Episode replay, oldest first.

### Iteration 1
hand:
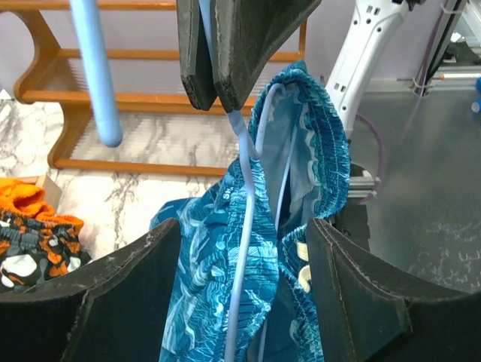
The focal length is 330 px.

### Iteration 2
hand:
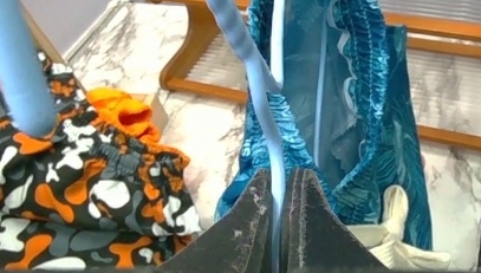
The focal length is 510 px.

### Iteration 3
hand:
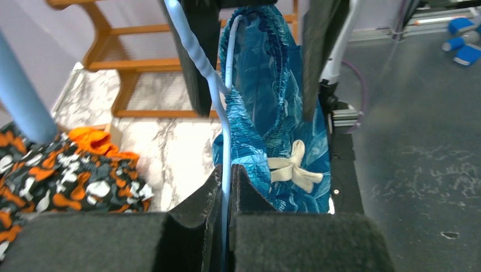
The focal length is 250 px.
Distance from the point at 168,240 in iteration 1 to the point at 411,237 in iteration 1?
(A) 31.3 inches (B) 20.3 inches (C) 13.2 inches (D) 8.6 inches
(B)
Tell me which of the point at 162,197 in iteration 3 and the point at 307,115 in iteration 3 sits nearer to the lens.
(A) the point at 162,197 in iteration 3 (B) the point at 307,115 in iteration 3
(B)
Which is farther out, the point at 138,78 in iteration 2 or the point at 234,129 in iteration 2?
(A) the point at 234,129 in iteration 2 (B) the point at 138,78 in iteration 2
(B)
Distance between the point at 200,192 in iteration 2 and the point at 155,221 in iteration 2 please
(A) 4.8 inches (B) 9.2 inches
(A)
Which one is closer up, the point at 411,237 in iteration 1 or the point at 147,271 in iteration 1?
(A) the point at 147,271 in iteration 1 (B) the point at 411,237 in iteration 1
(A)
